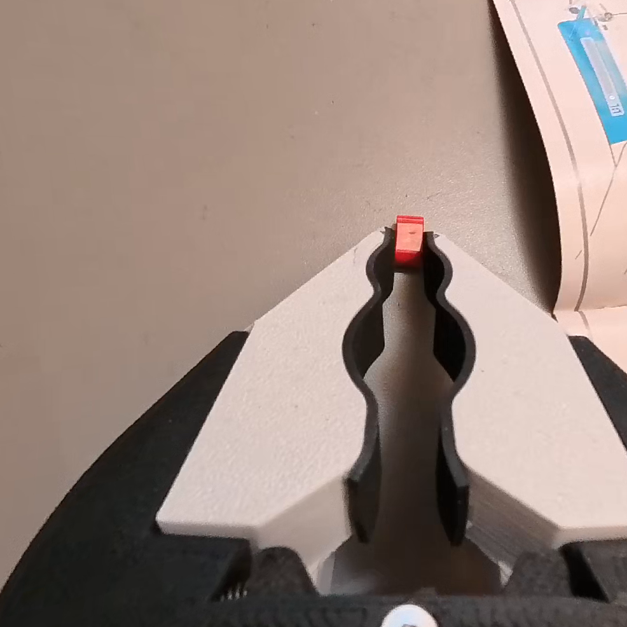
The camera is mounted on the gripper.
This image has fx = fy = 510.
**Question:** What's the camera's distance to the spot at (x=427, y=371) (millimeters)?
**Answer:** It's about 143 mm away.

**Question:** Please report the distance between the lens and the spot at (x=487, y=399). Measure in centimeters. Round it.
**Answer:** About 8 cm.

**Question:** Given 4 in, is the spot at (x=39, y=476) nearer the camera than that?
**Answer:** No.

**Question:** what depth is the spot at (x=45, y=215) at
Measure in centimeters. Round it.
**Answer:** It's about 16 cm away.

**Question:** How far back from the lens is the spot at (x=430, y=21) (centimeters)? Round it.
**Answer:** About 17 cm from the camera.

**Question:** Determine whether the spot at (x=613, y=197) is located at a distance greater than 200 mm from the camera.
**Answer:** No.

